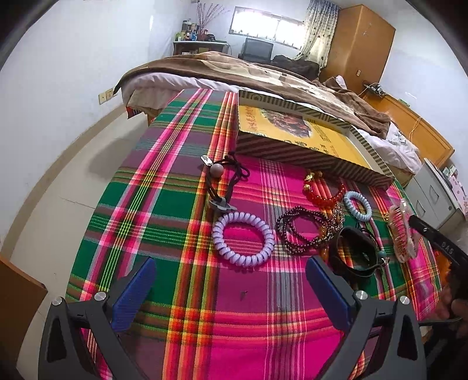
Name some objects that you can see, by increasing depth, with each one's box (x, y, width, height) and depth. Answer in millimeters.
1. purple spiral hair tie: [212, 211, 63, 56]; 137 mm
2. dark beaded bracelet: [275, 204, 69, 51]; 168 mm
3. red bead bracelet: [303, 171, 43, 37]; 200 mm
4. black cord bracelet: [206, 151, 44, 61]; 205 mm
5. light blue spiral hair tie: [343, 191, 29, 31]; 217 mm
6. striped cardboard box: [236, 90, 159, 100]; 220 mm
7. brown blanket: [114, 51, 276, 87]; 779 mm

